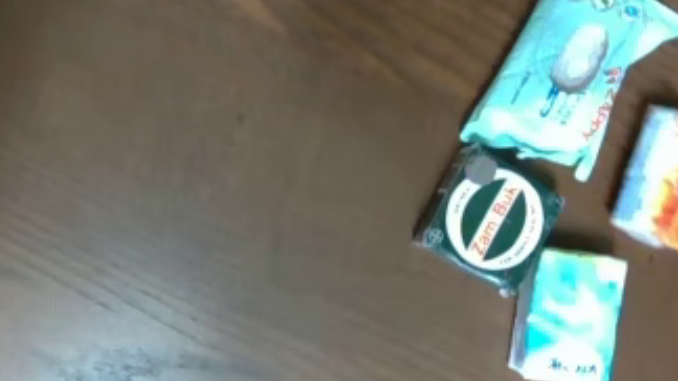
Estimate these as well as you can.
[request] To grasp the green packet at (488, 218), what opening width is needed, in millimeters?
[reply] 67
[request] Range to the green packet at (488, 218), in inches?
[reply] 14.9
